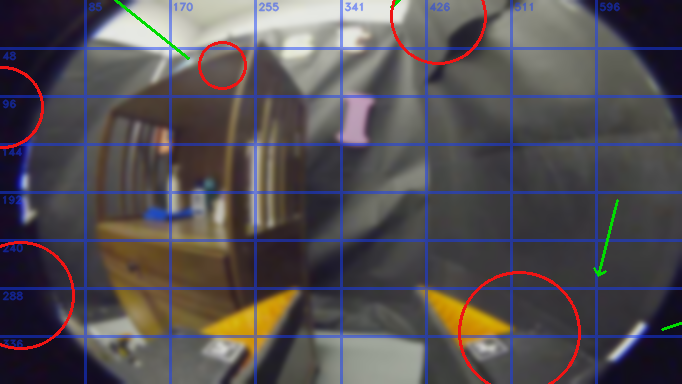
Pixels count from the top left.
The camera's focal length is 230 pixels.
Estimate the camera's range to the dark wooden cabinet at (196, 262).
Approximately 26.8 centimetres.
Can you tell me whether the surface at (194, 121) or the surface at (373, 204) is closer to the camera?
The surface at (194, 121).
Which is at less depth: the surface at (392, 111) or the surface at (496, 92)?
The surface at (496, 92).
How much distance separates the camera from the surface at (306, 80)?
Approximately 103.4 centimetres.
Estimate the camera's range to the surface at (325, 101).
Approximately 103.4 centimetres.
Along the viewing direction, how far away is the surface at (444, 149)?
Approximately 73.1 centimetres.
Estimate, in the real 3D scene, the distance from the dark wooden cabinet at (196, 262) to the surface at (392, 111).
Approximately 102.1 centimetres.
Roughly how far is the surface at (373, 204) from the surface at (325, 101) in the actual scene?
Approximately 61.9 centimetres.
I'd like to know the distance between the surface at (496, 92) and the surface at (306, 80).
Approximately 91.2 centimetres.
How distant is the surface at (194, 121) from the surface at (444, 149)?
Approximately 92.5 centimetres.
